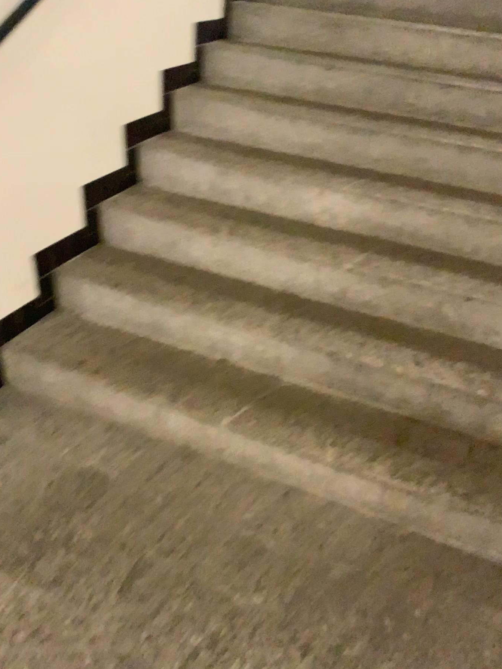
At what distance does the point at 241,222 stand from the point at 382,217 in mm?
533

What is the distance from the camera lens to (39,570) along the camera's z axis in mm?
1498

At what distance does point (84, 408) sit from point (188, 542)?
0.63 metres

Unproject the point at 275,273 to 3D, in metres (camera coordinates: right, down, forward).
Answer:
(0.09, -0.22, 2.14)

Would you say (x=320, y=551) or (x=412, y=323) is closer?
(x=320, y=551)

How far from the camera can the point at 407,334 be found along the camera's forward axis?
2.01m

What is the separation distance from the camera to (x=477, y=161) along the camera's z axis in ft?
7.54

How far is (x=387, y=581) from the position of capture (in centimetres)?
156

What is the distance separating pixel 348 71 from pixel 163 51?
2.76 ft

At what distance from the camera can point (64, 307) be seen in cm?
219

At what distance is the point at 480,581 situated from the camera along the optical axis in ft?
5.22

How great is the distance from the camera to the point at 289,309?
2091mm

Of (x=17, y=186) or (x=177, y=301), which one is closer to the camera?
(x=17, y=186)

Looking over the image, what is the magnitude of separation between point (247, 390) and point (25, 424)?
73 cm

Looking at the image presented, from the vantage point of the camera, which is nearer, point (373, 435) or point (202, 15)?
point (373, 435)

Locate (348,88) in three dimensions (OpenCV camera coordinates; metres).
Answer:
(0.43, -1.09, 2.61)

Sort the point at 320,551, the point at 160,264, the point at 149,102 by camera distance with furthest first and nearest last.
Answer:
the point at 149,102
the point at 160,264
the point at 320,551

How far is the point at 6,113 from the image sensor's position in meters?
1.74

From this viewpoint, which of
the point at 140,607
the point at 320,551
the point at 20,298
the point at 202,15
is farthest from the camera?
the point at 202,15

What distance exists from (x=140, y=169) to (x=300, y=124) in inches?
27.6

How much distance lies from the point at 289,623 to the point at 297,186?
1552 millimetres

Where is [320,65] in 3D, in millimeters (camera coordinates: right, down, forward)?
(325, -1261, 2766)

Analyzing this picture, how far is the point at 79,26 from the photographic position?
6.37ft
